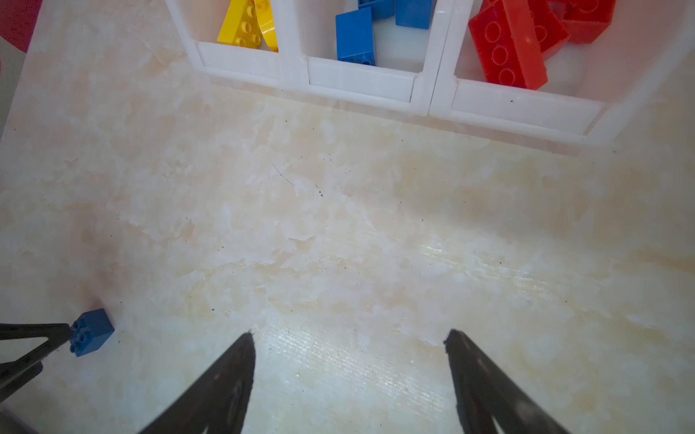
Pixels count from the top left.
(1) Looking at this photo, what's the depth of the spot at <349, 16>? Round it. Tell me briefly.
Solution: About 21 cm from the camera.
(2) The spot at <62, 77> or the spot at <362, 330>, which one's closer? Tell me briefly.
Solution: The spot at <362, 330> is nearer.
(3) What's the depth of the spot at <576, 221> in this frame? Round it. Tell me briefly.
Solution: Roughly 19 cm from the viewpoint.
